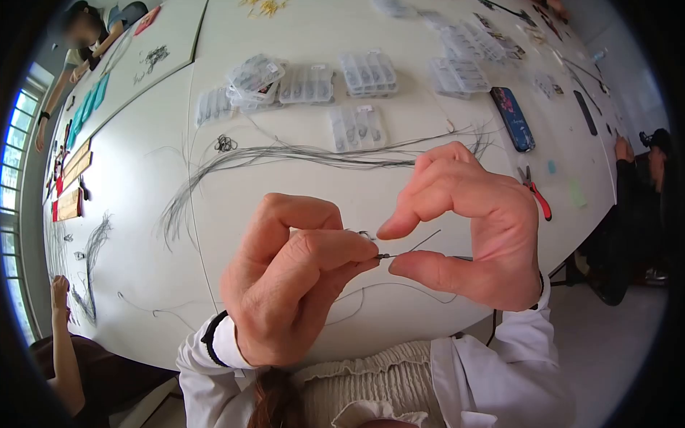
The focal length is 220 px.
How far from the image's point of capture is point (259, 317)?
7.7 centimetres

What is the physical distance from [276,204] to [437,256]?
0.076 meters

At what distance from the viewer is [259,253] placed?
0.285ft

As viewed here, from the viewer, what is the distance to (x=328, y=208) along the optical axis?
9.7cm

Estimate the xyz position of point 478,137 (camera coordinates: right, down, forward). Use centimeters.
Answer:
(22.2, -12.2, 29.7)

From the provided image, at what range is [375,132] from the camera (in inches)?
11.31

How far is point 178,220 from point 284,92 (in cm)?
24.6

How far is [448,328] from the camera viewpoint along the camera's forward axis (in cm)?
27.8

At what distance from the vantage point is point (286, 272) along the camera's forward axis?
0.249 ft

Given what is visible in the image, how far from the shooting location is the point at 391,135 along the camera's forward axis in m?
0.289

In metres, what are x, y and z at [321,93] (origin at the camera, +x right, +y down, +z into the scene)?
(-0.028, -0.161, 0.267)

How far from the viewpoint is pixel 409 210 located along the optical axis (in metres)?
0.098

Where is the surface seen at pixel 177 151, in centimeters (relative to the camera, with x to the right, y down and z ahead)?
(-27.6, -10.4, 28.7)

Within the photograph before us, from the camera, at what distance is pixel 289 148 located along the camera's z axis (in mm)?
281
